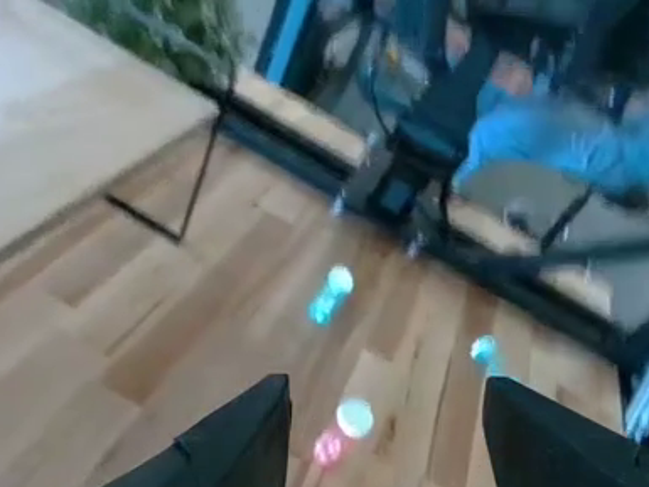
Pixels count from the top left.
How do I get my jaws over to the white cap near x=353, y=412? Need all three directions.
0.3 inches left, then 7.6 inches down, then 12.6 inches forward
